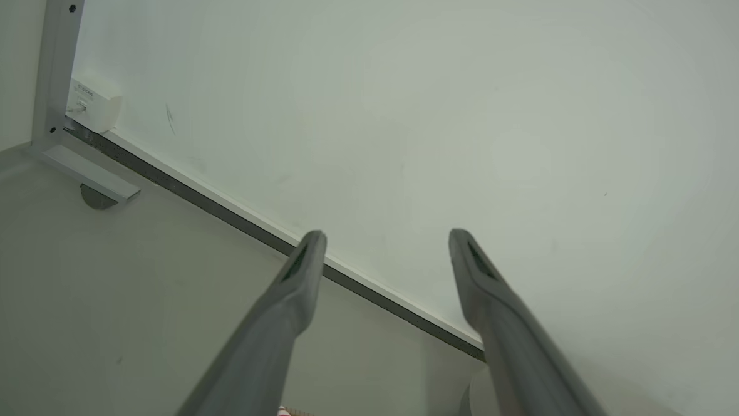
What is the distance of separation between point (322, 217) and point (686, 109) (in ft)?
2.59

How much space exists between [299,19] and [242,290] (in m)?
0.55

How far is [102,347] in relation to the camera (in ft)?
1.47

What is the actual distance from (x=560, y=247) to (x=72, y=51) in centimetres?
103.7

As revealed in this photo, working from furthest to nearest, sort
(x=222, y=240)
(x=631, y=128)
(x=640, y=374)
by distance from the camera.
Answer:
(x=640, y=374) > (x=222, y=240) > (x=631, y=128)

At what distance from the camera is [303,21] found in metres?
0.55

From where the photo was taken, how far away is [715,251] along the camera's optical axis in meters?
0.69

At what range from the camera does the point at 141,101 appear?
64.2 centimetres

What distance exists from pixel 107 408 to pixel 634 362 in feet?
4.36

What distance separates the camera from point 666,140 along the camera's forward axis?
1.909 ft

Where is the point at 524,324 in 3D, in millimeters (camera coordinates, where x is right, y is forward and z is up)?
(36, 68, -27)

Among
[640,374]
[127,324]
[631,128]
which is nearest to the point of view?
[127,324]

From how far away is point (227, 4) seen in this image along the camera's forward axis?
21.55 inches

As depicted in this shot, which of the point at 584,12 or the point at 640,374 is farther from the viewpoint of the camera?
the point at 640,374

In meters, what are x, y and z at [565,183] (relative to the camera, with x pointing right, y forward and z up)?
(0.430, 0.649, 0.053)

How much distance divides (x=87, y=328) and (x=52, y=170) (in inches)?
14.12

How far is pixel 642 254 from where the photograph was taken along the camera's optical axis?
71.3 centimetres

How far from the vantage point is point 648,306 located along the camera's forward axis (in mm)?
788

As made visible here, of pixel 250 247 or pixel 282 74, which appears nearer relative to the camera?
pixel 282 74

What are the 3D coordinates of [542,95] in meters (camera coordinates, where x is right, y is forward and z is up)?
(0.331, 0.571, 0.216)

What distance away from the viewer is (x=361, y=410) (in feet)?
1.99

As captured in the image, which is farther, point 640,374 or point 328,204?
point 640,374

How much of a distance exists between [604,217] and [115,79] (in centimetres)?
110.6
